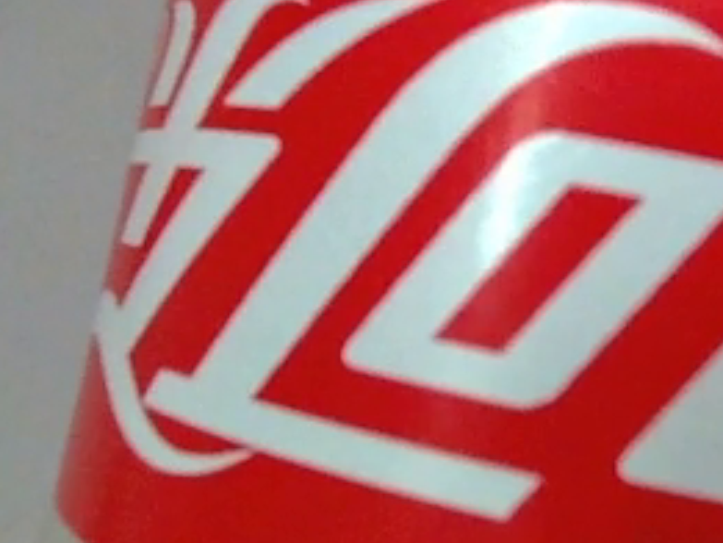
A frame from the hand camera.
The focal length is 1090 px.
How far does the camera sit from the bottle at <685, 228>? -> 4.9 centimeters.
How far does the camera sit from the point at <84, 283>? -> 24.6 centimeters.
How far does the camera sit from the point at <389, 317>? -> 5.3 centimeters.
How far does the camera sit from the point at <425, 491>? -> 5.2 centimeters.
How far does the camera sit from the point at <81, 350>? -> 24.0 centimeters.
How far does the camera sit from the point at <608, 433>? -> 5.0 centimeters.
